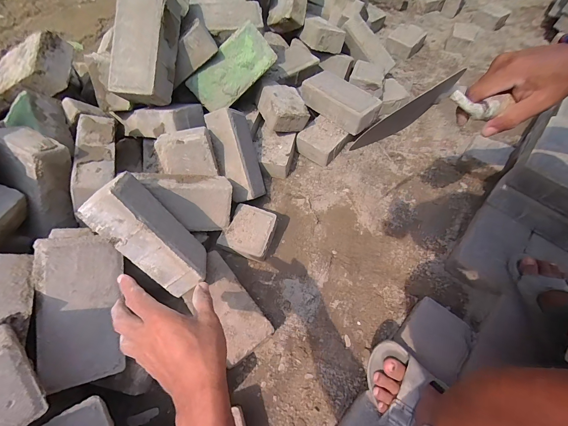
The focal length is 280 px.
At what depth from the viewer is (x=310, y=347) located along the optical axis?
1.793 ft

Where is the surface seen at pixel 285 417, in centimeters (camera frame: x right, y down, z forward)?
(0.2, 36.1, 48.8)

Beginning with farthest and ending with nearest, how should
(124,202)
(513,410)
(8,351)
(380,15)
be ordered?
(380,15) > (124,202) > (8,351) > (513,410)

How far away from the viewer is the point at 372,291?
602 mm

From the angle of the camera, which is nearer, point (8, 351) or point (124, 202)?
point (8, 351)

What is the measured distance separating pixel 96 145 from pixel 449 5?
1.459 m

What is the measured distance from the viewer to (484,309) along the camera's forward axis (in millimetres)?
554

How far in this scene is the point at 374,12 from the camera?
1.077 meters

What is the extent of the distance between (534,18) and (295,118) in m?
1.265

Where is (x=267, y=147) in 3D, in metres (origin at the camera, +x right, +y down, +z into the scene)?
(-0.043, -0.174, 0.731)

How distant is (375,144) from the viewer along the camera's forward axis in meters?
0.800

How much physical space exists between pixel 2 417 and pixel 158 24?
1.995 feet

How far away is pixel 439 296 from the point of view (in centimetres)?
58.8

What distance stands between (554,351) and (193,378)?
0.607 m

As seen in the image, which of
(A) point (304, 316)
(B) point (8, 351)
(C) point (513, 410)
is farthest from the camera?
(A) point (304, 316)

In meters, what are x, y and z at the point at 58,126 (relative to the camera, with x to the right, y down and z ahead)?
(-0.450, -0.173, 0.552)

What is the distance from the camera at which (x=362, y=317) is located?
0.574 meters

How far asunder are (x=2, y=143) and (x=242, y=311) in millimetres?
476

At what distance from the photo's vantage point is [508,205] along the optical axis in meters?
0.613

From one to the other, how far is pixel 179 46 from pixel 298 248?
50.2cm

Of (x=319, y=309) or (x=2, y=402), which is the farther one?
(x=319, y=309)

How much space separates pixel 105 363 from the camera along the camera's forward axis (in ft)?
1.362
